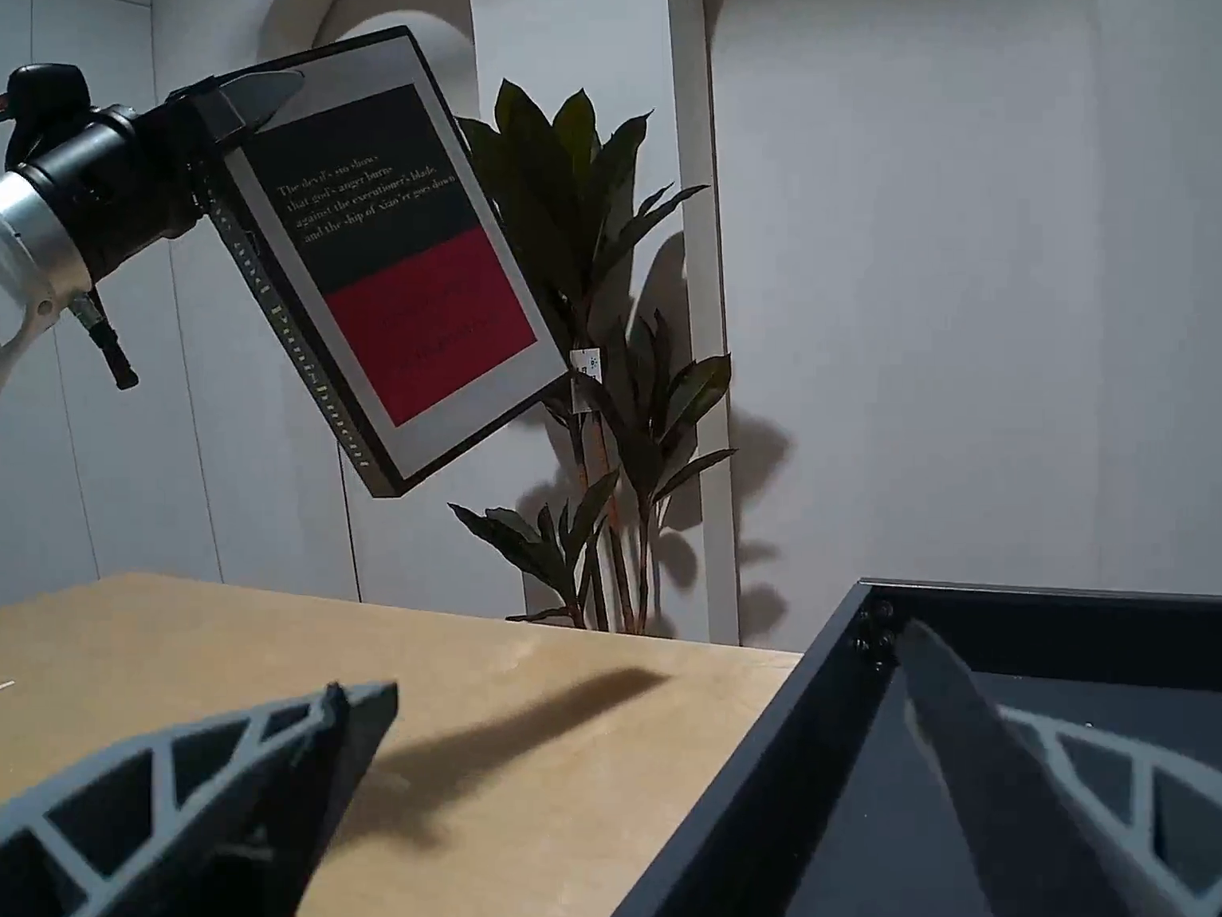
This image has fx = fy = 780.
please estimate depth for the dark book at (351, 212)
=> about 471 millimetres
